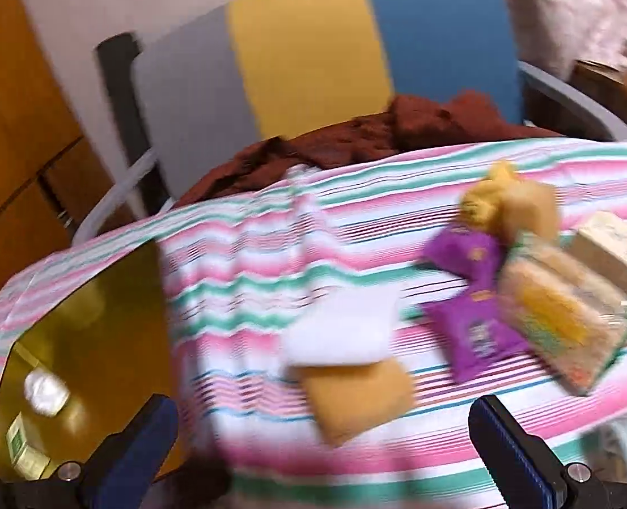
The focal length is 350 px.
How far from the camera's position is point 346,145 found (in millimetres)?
796

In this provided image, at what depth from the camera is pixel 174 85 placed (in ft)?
3.030

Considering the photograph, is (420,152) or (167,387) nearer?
(167,387)

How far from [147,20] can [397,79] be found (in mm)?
938

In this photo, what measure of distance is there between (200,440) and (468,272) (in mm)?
229

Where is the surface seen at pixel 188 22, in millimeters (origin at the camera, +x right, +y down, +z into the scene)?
(-377, -714, 839)

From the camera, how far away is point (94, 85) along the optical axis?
3.760 ft

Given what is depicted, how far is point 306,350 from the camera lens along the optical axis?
170mm

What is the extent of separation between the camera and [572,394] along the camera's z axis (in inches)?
6.52

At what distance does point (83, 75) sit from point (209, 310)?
1.455 meters

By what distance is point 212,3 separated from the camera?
3.085 ft

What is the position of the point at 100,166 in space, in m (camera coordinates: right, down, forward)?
(-0.982, -0.434, 1.368)

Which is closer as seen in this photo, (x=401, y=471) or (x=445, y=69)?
(x=401, y=471)

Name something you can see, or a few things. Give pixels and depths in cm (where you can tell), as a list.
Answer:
- tan pouch (359, 396): 17.8 cm
- cream box (625, 254)
- yellow-green packet (563, 317): 17.1 cm

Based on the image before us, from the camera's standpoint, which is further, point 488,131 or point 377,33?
point 377,33

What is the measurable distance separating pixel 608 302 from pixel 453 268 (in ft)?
0.435

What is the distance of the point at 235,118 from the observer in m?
0.942

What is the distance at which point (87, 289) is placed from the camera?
0.357 metres
